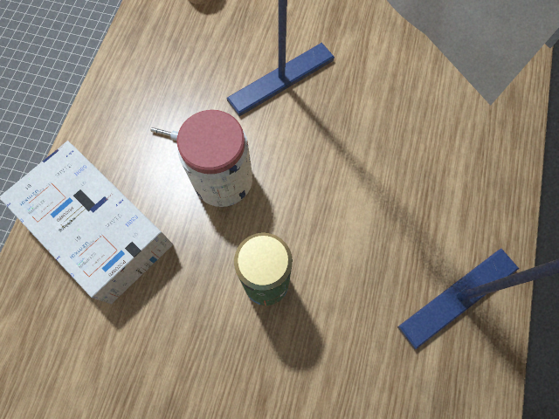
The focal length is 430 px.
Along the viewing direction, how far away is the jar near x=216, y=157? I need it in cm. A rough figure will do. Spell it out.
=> forty-four centimetres
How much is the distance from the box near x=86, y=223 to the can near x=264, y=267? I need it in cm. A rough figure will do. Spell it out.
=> twenty-two centimetres
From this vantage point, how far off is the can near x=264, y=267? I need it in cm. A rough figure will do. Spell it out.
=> thirty-nine centimetres
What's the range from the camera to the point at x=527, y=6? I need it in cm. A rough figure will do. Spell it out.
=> twenty-two centimetres
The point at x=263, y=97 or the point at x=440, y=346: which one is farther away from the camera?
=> the point at x=263, y=97
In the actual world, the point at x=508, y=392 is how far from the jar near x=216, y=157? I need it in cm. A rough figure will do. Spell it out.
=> forty-one centimetres
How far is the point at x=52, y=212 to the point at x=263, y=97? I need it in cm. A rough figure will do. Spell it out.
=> thirty centimetres
